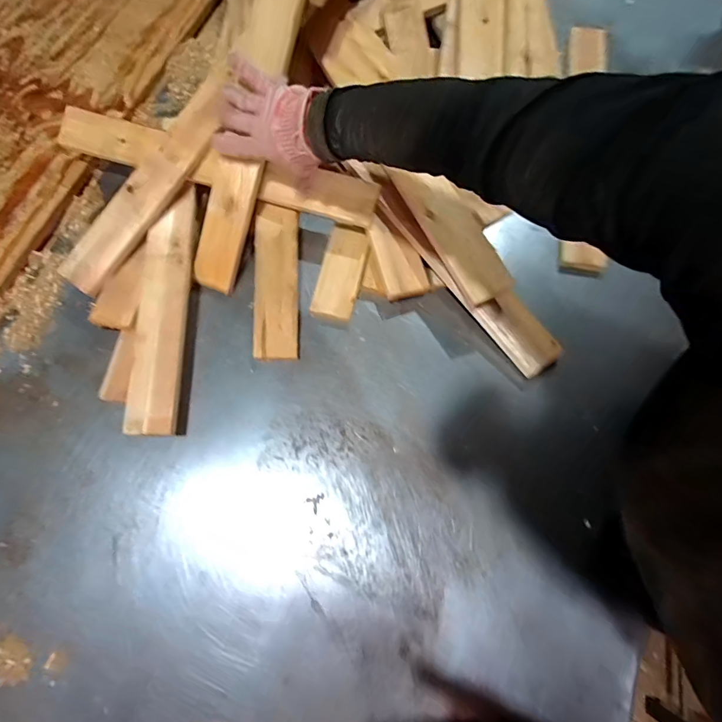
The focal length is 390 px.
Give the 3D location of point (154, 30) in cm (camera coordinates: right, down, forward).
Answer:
(-39.3, -62.1, 72.8)

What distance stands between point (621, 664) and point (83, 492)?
0.65m

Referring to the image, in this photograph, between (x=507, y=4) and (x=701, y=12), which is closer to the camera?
(x=507, y=4)

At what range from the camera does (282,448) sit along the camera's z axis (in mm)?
494

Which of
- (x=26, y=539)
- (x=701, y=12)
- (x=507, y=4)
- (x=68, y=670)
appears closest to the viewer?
(x=68, y=670)

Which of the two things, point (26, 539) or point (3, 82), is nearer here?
point (26, 539)

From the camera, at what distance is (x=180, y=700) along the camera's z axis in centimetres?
40.0

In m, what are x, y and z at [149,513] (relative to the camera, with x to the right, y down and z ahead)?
(-0.263, 0.190, 0.461)

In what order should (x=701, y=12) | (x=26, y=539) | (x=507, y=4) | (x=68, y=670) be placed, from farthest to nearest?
(x=701, y=12), (x=507, y=4), (x=26, y=539), (x=68, y=670)

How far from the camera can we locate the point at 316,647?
420 mm

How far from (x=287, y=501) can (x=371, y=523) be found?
10.6 centimetres

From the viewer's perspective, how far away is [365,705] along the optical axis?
39.9cm

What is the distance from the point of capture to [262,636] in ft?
1.40

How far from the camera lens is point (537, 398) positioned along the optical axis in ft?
1.73

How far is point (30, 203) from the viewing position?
0.58 metres

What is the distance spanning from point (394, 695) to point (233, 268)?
555mm

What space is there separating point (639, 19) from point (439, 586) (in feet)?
3.35

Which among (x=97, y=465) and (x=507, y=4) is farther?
(x=507, y=4)

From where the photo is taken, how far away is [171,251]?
53.7 centimetres

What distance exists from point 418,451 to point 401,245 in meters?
0.29

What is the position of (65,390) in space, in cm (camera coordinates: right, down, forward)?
(-40.7, 4.2, 51.0)

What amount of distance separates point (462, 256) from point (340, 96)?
231 mm

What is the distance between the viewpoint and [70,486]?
470mm
